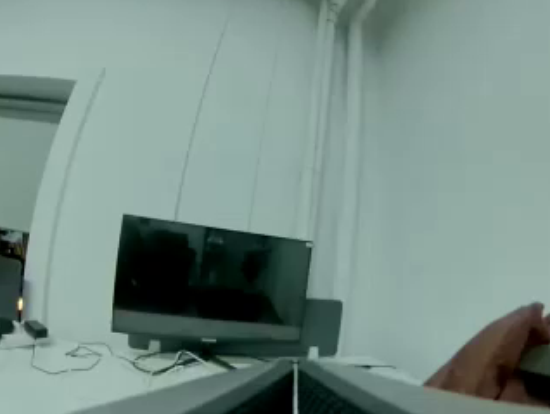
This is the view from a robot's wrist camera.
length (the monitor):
61.3 cm
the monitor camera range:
77.7 cm
